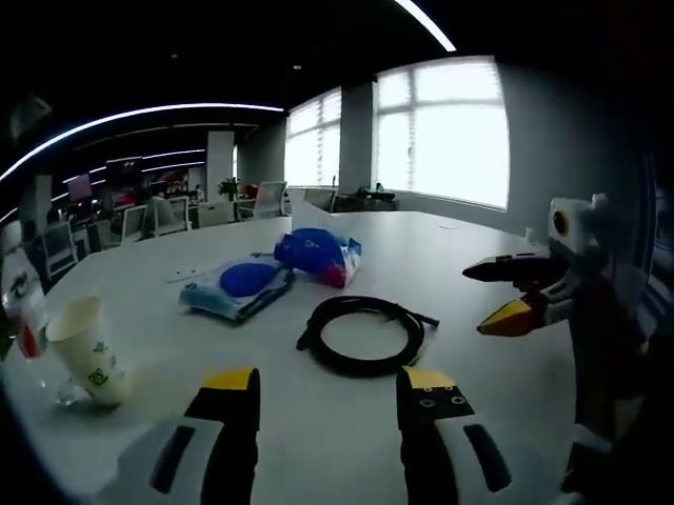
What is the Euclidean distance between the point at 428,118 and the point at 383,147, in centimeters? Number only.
80.6
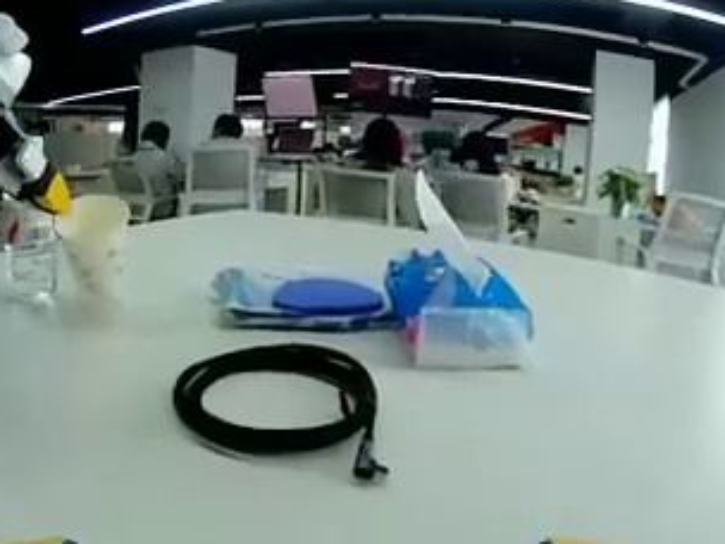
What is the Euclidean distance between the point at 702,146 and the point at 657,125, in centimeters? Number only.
81.9
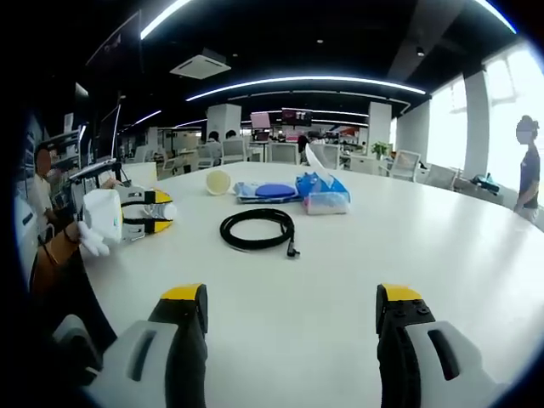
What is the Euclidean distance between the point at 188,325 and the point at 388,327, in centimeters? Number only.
9.5
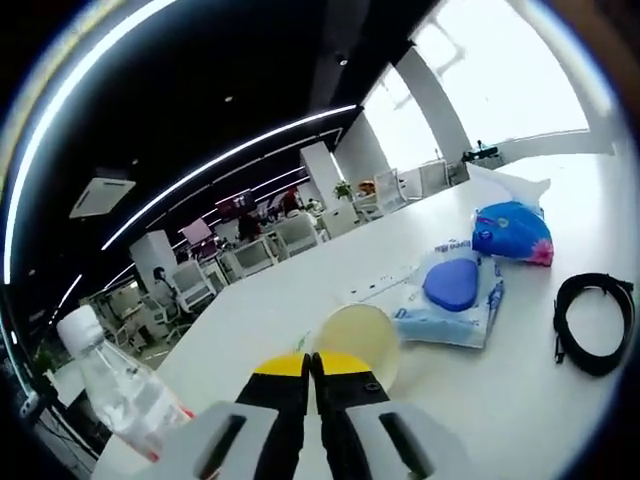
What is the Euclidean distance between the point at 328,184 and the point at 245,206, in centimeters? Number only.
247.2
